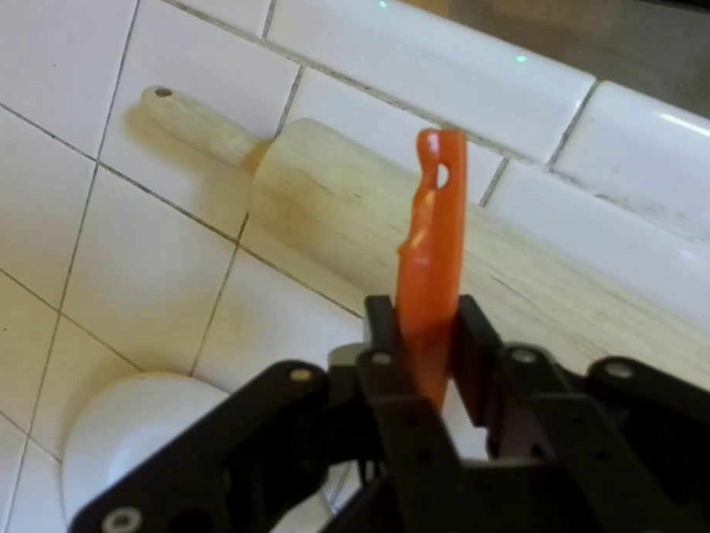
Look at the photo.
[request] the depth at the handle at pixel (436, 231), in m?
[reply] 0.155
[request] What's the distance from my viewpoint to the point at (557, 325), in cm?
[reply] 20.9
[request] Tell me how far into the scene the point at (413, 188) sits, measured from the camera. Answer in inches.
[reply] 9.1
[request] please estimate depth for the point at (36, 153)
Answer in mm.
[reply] 366
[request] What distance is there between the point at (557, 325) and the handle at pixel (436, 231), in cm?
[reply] 8.0
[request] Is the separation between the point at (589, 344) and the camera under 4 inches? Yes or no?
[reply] no
